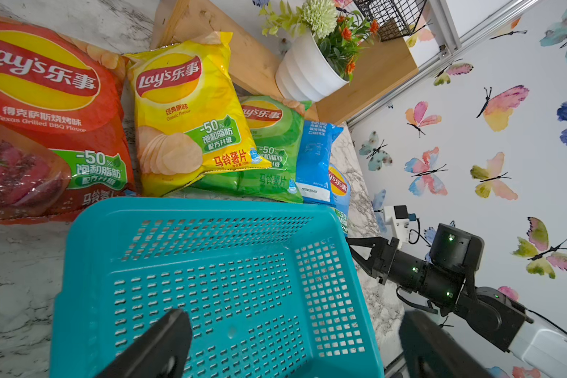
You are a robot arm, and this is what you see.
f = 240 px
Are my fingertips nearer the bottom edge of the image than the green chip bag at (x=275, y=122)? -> yes
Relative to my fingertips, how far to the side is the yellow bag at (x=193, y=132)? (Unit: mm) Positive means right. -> -117
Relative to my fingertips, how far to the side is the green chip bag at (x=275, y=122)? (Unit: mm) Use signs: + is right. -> -30
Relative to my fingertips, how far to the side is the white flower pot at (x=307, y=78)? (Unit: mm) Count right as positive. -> 24
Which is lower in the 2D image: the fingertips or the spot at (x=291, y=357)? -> the spot at (x=291, y=357)
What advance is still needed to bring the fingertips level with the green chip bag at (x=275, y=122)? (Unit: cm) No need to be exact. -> 32
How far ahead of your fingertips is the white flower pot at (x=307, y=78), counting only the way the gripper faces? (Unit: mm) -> 421
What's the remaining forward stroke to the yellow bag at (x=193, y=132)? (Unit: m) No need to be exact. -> 0.22
